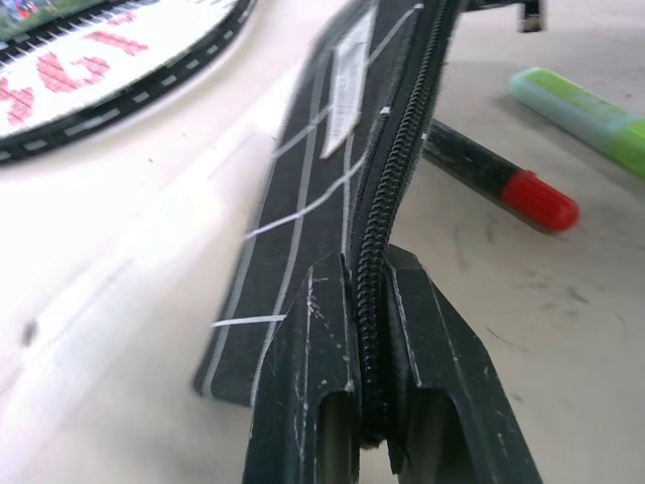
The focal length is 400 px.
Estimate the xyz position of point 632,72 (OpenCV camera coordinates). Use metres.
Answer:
(0.184, -0.101, 0.232)

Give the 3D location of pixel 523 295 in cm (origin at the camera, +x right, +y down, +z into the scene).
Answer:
(8.0, 2.1, 15.6)

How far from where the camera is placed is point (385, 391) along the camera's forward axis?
0.07m

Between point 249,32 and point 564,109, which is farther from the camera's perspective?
point 249,32

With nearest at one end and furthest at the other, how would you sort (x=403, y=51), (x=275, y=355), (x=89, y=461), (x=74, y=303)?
(x=275, y=355)
(x=403, y=51)
(x=89, y=461)
(x=74, y=303)

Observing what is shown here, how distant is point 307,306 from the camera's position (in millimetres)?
68

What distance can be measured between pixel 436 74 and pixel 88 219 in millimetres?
217

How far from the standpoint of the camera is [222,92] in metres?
0.30

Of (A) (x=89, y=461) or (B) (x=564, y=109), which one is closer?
(A) (x=89, y=461)

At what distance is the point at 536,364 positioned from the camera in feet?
0.45

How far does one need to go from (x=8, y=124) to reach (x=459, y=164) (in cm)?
32.3

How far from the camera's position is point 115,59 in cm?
33.6

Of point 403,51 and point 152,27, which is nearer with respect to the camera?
point 403,51

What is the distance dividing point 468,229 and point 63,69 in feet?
1.18

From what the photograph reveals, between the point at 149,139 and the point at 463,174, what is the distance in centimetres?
20.8

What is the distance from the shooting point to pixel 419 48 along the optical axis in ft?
0.28

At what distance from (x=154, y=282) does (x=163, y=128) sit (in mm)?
139

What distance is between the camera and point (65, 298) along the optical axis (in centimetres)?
19.2

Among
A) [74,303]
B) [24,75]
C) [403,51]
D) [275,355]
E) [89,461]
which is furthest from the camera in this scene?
[24,75]

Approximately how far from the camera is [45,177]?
0.27m

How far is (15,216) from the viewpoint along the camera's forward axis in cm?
24.4

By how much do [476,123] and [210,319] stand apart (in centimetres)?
18.3

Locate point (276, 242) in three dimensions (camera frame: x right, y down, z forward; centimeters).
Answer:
(-1.8, 0.0, 15.4)
